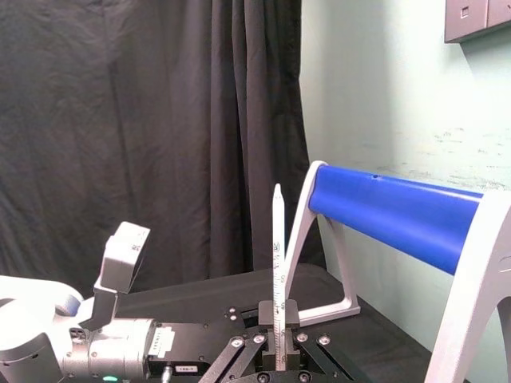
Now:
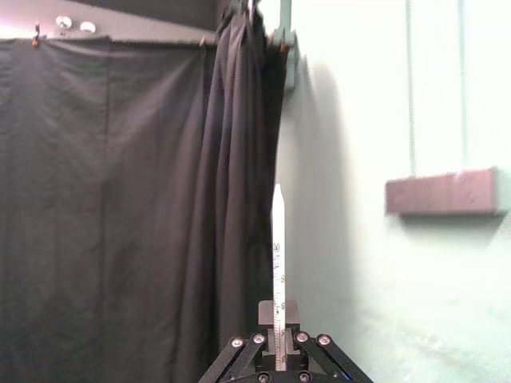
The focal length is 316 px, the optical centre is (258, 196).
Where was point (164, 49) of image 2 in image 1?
out of view
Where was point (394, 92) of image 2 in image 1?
out of view
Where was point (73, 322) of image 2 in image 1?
[108, 212]
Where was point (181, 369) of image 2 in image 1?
[216, 246]
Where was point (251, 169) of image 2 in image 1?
[271, 21]
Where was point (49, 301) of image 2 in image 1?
[81, 193]
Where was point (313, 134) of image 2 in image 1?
out of view
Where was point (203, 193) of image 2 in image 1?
[218, 60]
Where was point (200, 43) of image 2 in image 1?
out of view
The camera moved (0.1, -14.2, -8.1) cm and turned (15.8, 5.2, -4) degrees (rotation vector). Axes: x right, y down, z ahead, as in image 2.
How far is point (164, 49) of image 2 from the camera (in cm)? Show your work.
Match in image 1: out of view, so can't triangulate
Depth by eye ≈ 127.2 cm
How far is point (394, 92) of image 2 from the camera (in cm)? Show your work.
Match in image 1: out of view, so can't triangulate
Depth by eye ≈ 82.8 cm
